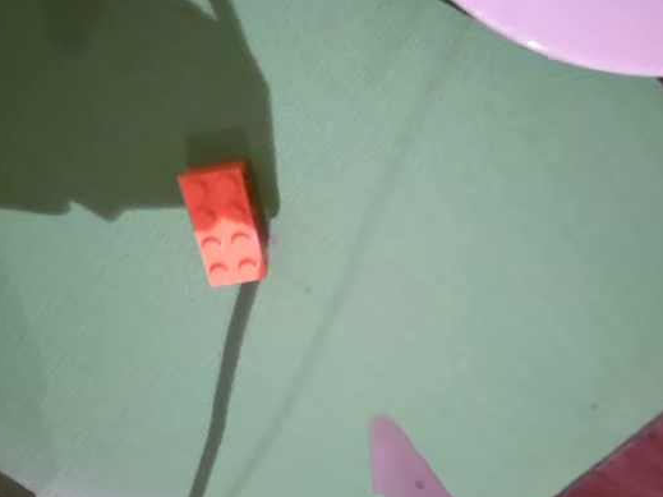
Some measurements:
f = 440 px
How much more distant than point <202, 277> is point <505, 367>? 2.4 cm
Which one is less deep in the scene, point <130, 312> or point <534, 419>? point <130, 312>
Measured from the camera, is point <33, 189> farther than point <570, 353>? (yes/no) no
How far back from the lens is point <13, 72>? 10.5 cm
